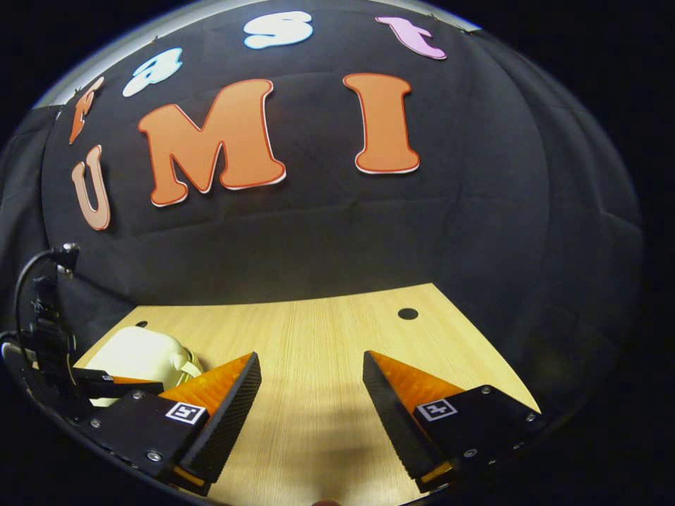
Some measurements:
how far between point 367,370 and the counter at 311,331
[mm] No need to be exact. Leave out the unit.
392

Check if the counter at 311,331 is closer to camera than the suitcase at 139,355. Answer yes or no.
no

Work out whether point 367,370 or point 216,166 is the more distant one.
point 216,166

Tell me which of point 332,308 and point 202,199 is more distant from the lens.
point 332,308

What's the straight distance from point 444,118 over to the suitcase at 139,355, in mm? No need to be exact. Leave out the unit.
813

670 mm — is point 243,166 closer than that to the camera? Answer yes or no.
yes

